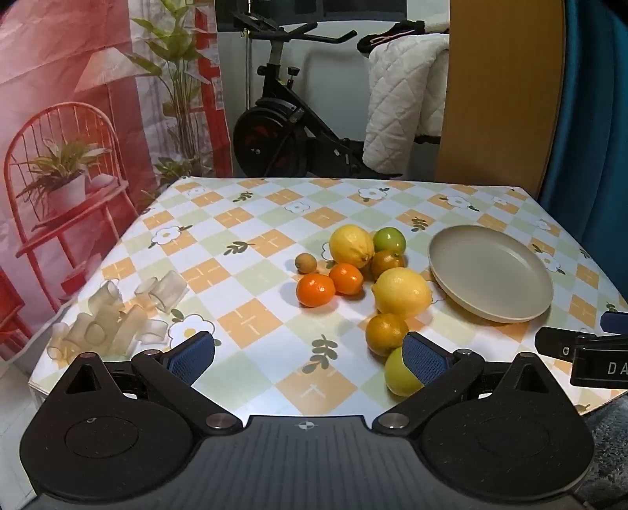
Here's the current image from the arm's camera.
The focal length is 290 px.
Of the two, the surface at [413, 195] and the surface at [388, 151], which one is farther back?
the surface at [388, 151]
How far back is the surface at [57, 248] relative to the surface at [367, 355], as seen by the camera?
39.0 cm
Pick the nearer of the surface at [552, 294] and the surface at [305, 64].
the surface at [552, 294]
From where this photo was taken, how far away is the surface at [540, 151]?
54.5 cm
The surface at [413, 195] to the surface at [540, 151], how far?
42.2 cm
